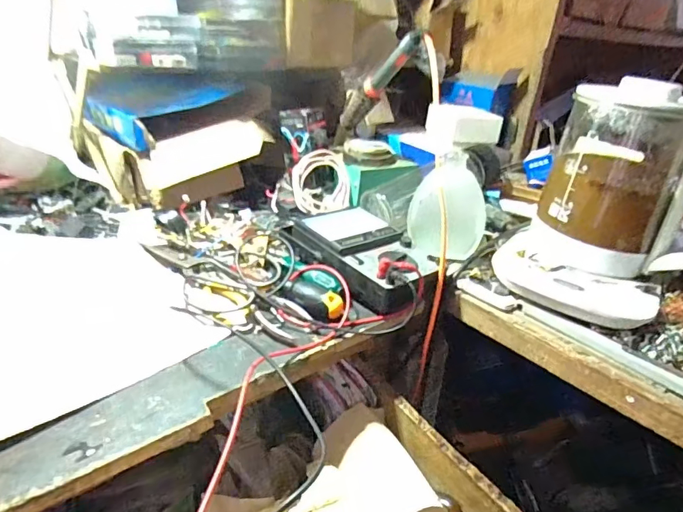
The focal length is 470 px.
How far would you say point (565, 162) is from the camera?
529mm

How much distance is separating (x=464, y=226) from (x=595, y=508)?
0.47m

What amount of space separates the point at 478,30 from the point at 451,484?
93.5 cm

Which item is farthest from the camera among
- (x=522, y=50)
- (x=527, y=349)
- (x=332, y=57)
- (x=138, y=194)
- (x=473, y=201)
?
(x=522, y=50)

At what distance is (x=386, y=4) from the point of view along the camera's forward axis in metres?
0.88

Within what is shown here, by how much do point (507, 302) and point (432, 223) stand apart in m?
0.13

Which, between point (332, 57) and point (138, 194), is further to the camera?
point (332, 57)

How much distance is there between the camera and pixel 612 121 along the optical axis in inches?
18.68

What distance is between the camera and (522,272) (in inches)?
20.61

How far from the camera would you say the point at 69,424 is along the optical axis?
0.37 metres

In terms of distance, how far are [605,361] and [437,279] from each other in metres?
0.18

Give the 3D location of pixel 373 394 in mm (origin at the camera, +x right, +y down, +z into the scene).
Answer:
(36, 157, 534)

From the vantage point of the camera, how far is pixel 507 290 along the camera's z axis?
536 millimetres

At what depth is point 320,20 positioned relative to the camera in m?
0.69

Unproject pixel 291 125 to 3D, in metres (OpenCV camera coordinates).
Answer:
(-0.074, -0.193, 0.700)

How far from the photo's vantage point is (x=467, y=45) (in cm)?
106.4

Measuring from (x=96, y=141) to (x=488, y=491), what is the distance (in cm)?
71.2

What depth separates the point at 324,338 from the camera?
47.6 cm

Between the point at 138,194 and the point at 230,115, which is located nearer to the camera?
the point at 138,194

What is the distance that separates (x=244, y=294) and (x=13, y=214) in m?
0.39

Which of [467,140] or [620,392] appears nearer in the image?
[620,392]

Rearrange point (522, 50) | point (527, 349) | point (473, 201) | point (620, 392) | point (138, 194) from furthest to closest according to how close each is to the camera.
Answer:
point (522, 50)
point (138, 194)
point (473, 201)
point (527, 349)
point (620, 392)

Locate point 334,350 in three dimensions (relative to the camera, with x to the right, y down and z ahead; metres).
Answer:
(-0.007, 0.094, 0.470)
